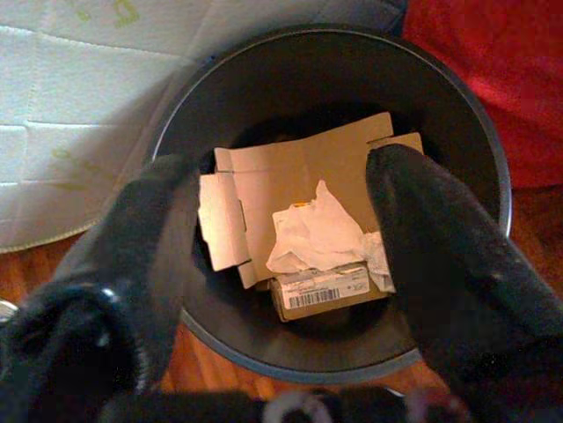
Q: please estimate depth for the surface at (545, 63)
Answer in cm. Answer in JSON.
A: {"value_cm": 23.8}
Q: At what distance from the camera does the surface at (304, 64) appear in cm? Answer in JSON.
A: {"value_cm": 31.3}
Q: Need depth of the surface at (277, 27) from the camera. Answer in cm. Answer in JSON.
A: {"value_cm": 30.4}
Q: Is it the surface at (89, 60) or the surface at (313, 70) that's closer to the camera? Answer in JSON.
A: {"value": "surface at (89, 60)"}
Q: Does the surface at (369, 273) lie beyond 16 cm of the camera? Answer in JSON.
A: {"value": true}
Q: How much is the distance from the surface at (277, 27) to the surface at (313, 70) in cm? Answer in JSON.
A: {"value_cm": 4.7}
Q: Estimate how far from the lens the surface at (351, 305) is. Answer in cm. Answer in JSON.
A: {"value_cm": 35.9}
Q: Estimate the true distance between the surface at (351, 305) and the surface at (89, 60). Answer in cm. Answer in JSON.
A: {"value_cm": 31.4}
